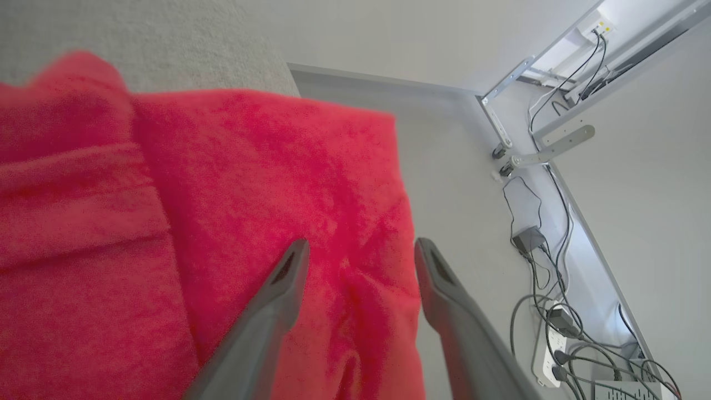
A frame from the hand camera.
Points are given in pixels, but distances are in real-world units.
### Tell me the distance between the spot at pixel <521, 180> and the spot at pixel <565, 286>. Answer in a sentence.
My estimate is 0.348 m.

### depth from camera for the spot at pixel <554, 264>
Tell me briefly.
Approximately 0.795 m.

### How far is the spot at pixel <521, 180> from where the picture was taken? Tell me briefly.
0.909 m or so.

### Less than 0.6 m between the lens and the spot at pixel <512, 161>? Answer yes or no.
No

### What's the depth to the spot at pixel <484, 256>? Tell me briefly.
Maybe 0.688 m.

